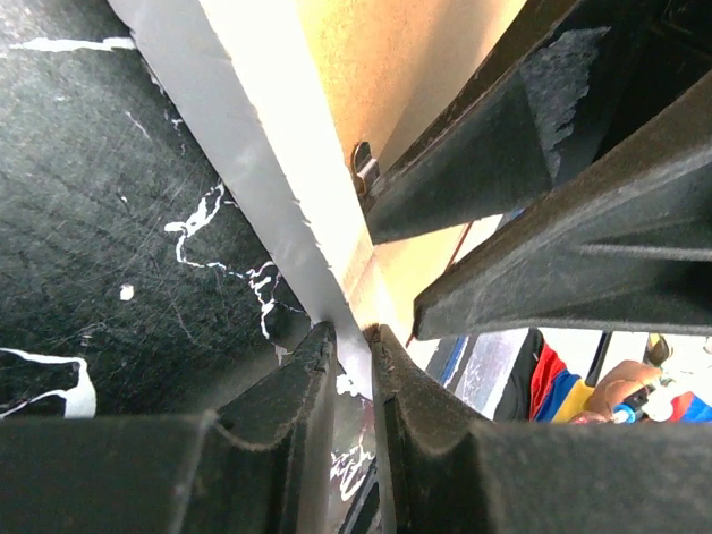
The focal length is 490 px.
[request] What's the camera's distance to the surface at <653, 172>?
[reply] 3.4 in
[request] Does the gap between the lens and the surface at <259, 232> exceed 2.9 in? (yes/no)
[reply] yes
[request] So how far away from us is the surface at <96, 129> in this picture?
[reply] 2.9 in
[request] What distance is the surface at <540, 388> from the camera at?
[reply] 41.9 in
